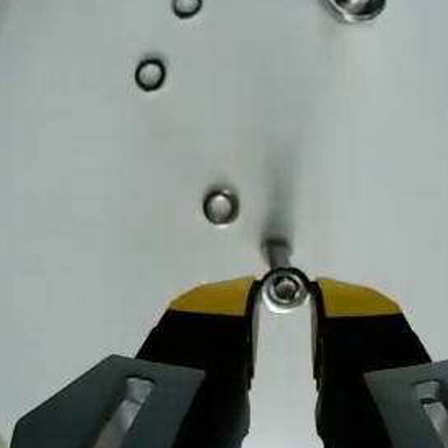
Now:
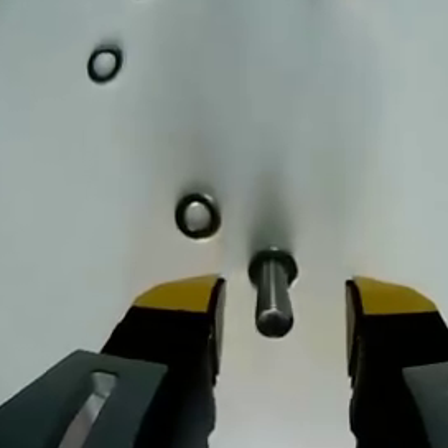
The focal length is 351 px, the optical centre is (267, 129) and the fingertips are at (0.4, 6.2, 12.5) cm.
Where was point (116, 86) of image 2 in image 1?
[158, 95]
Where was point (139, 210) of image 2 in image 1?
[172, 200]
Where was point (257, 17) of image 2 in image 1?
[283, 52]
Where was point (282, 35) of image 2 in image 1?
[301, 70]
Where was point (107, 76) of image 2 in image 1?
[152, 85]
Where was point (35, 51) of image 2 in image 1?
[80, 53]
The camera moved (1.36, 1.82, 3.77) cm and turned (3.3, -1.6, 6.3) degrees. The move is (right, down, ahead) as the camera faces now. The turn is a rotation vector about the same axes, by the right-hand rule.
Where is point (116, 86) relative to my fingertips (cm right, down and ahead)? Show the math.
In image 1: (158, 95)
Lens distortion: too large to triangulate
Depth ≈ 14.7 cm
Right of the camera ≈ -6.8 cm
Down from the camera ≈ -1.9 cm
From the fingertips = (right, down, depth) - fingertips = (-6.8, -1.9, 14.7) - (0.4, 6.2, 12.5) = (-7.2, -8.1, 2.2) cm
Would the fingertips close on that exact spot? no
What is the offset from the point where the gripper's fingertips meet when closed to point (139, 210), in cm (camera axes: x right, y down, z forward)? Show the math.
In image 1: (172, 200)
Lens distortion: large, but it mostly cancels out here
Without the rotation = (172, 200) rotated by (-3.3, 1.6, -6.3) degrees = (191, 230)
Parallax in x = 191 - 139 = 52 px
Pixels from centre = 191 - 267 = -76 px
Depth = (focal length × move right - pixels from centre × move ahead) / parallax = (351 × 1.36 - (-76) × 3.77) / 52 = (477.36 - (-286.52)) / 52 = 763.88 / 52 = 14.7 cm
Right of the camera ≈ -5.7 cm
Down from the camera ≈ 3.6 cm
From the fingertips = (right, down, depth) - fingertips = (-5.7, 3.6, 14.7) - (0.4, 6.2, 12.5) = (-6.1, -2.6, 2.2) cm
Would the fingertips close on that exact spot? no
